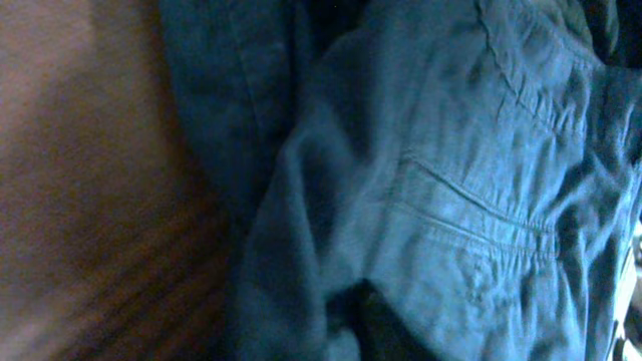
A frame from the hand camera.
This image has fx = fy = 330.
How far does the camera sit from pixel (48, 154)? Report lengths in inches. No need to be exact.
Estimated at 3 in.

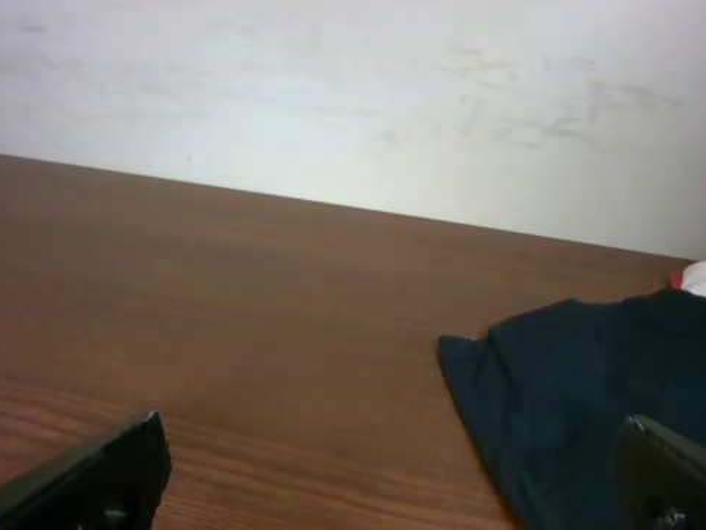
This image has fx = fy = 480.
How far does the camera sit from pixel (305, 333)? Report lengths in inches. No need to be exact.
Estimated at 16 in.

